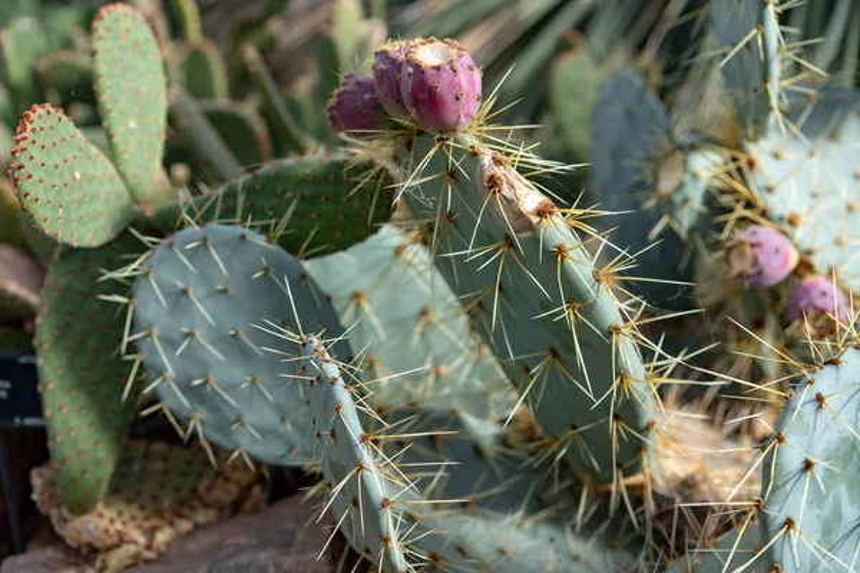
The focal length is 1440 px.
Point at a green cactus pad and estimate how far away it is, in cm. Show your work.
Pixel: (85, 367)
Edge pixels: (82, 510), (88, 249)
Span in pixels = sqrt((88 - 82)^2 + (510 - 249)^2) = 261 px
True span: about 17.7 cm
Distance from the camera = focal length * true span / span in pixels = 1440 * 17.7 / 261 = 97.7 cm
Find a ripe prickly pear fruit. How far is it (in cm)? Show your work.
Pixel: (440, 85)
Edge pixels: (426, 40), (455, 129)
Span in pixels = sqrt((455 - 426)^2 + (129 - 40)^2) = 94 px
True span: about 4.9 cm
Distance from the camera = focal length * true span / span in pixels = 1440 * 4.9 / 94 = 75.1 cm
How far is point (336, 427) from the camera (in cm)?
76.1
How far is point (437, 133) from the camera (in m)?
0.781
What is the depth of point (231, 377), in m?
0.913
